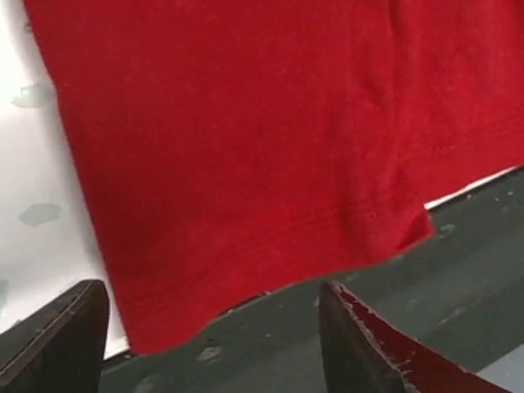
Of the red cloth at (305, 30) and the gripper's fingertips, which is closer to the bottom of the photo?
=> the gripper's fingertips
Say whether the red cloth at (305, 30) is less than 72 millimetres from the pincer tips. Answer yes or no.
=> no
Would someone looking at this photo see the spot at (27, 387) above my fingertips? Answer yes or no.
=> no
